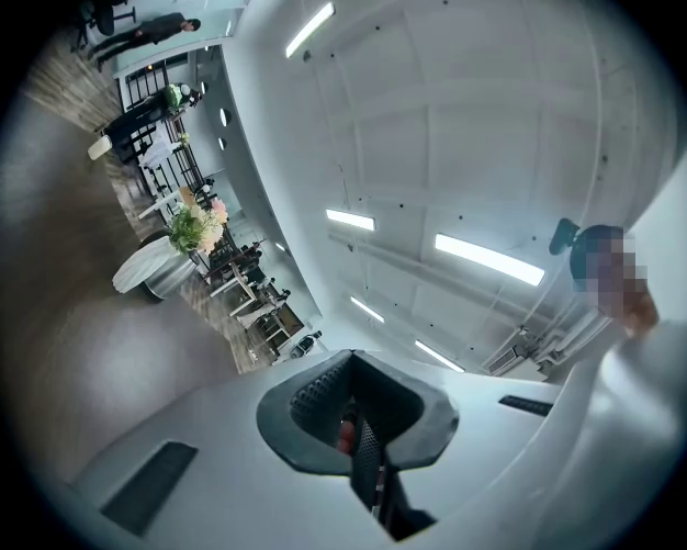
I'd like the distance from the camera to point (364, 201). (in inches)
125.4
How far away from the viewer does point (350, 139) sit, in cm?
255.4
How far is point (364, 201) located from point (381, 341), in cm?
385.0
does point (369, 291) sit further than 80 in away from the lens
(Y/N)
Y
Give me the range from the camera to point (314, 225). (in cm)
417.2
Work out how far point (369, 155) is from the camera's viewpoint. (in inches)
98.5
